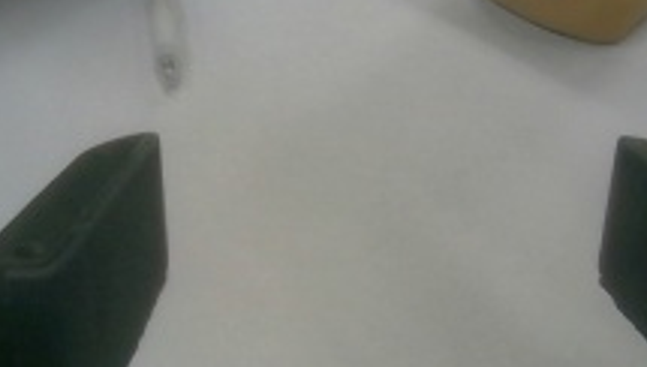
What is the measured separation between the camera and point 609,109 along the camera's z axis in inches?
9.22

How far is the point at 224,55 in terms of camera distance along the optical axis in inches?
11.48

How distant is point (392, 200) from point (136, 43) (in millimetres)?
156

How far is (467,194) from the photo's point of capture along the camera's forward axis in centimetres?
22.4

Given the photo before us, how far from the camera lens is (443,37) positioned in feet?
0.891

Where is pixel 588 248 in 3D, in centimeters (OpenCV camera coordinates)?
(8.2, 2.0, 20.4)

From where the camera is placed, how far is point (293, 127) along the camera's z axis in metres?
0.257

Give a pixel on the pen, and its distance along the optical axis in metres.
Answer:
(167, 19), 0.307 metres

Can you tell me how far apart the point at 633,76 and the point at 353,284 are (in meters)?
0.132

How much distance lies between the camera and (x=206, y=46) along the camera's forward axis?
0.298 meters

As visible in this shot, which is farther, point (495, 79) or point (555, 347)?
point (495, 79)

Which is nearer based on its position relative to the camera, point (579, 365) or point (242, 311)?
point (579, 365)

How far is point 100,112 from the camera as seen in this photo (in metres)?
0.284

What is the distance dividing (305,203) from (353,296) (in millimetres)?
41

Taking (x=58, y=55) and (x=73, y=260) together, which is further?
(x=58, y=55)

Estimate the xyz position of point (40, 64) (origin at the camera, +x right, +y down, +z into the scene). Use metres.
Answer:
(-0.137, -0.058, 0.312)

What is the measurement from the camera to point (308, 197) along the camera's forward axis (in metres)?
0.236

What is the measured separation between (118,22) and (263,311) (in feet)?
0.596
